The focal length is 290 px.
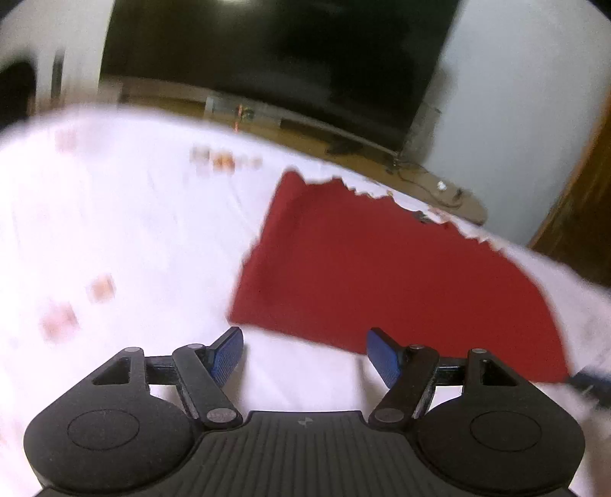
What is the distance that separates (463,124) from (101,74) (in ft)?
4.859

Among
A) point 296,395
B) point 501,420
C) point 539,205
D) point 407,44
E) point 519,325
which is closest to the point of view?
point 501,420

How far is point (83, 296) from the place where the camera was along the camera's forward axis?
147 millimetres

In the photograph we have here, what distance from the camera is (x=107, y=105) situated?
685mm

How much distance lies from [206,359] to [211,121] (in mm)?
883

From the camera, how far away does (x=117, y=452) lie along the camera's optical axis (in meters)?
0.041

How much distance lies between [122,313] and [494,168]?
1415mm

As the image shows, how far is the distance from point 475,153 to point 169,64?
1.258 metres

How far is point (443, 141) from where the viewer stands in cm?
103.3

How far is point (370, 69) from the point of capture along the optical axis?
27.50 inches

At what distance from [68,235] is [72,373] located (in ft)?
0.409

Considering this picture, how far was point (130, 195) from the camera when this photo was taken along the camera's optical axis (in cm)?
23.7

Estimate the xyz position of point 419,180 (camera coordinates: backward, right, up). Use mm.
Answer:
(-923, 395, 302)

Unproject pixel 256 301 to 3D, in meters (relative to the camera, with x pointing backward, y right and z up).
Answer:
(-0.190, -0.034, -0.023)

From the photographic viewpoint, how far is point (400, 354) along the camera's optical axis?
0.354 ft

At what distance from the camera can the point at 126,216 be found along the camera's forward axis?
0.215m

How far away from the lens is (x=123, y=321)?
149 mm

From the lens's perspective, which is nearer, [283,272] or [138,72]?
[283,272]

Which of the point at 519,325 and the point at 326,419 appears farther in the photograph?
the point at 519,325

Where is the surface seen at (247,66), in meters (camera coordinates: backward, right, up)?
(-0.723, -0.184, 0.622)

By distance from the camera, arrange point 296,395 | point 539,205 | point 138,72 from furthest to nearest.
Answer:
point 539,205 → point 138,72 → point 296,395

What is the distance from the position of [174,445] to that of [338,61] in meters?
0.925

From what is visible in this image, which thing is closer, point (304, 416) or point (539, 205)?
point (304, 416)
